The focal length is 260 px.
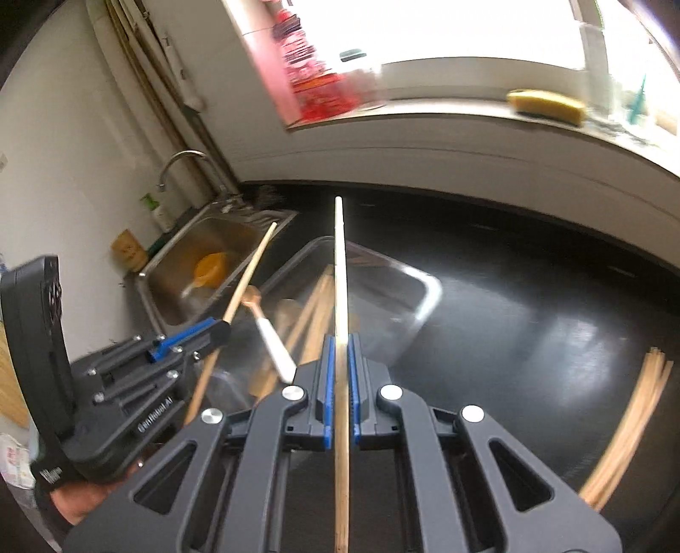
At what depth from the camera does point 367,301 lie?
1.099 ft

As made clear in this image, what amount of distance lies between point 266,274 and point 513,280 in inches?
15.17

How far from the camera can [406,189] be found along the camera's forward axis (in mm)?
410

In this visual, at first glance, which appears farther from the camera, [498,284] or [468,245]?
[468,245]

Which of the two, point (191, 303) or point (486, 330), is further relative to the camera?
point (191, 303)

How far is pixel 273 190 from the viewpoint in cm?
56.8

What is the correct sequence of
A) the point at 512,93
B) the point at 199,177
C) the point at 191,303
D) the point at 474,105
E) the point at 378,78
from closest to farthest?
the point at 512,93 < the point at 474,105 < the point at 378,78 < the point at 191,303 < the point at 199,177

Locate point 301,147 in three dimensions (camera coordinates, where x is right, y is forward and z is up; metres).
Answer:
(-0.082, 0.482, 0.267)

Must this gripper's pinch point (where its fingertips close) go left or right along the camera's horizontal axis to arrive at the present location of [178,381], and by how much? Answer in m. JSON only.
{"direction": "left", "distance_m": 0.088}

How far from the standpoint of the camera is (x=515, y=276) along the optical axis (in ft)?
0.924

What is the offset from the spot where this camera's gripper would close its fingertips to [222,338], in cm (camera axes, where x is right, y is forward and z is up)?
(-8.8, 4.3, -0.7)

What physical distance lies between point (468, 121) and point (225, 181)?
69.9 centimetres

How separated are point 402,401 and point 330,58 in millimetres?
468

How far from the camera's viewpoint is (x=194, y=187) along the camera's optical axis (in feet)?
2.711

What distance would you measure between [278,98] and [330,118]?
0.432 ft

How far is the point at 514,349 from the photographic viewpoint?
228mm

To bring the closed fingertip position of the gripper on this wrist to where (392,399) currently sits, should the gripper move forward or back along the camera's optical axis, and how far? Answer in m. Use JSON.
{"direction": "back", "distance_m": 0.054}

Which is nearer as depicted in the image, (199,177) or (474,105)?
(474,105)

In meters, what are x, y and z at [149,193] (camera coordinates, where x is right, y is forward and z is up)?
(-0.726, 0.747, 0.319)

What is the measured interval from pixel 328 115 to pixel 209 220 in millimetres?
536

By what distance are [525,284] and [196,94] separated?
81.6 centimetres

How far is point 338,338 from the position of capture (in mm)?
123

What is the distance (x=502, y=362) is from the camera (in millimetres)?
225

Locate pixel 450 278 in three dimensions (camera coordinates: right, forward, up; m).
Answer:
(0.141, 0.317, 0.000)

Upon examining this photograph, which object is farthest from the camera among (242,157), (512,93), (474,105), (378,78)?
(242,157)

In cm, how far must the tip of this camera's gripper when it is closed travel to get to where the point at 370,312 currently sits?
19.8

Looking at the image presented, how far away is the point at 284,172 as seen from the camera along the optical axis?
22.92 inches
